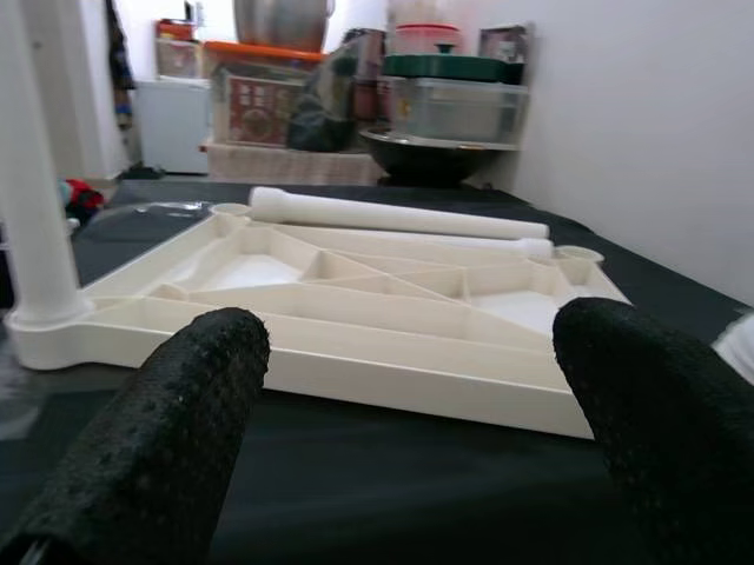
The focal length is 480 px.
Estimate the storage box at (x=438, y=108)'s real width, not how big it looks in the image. 12.1 centimetres
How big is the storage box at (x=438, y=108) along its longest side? 30.7 centimetres
